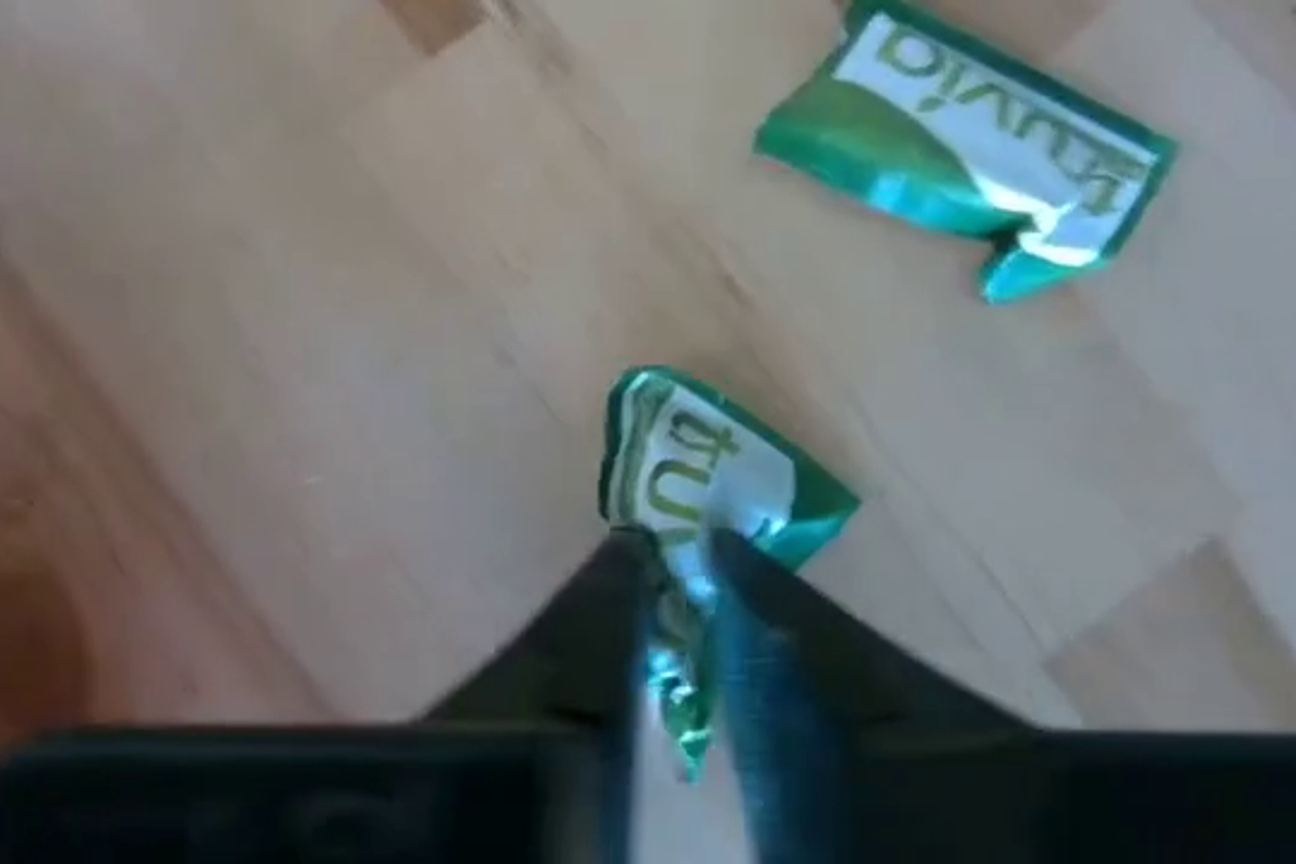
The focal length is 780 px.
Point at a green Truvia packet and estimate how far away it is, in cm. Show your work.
Pixel: (927, 123)
Edges: (829, 58), (1119, 245)
Span in pixels = sqrt((1119 - 829)**2 + (245 - 58)**2) = 345 px
True span ~ 4.7 cm
Distance from the camera = focal length * true span / span in pixels = 780 * 4.7 / 345 = 10.6 cm
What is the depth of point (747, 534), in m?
0.10
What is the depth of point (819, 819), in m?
0.07
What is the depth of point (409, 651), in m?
0.11
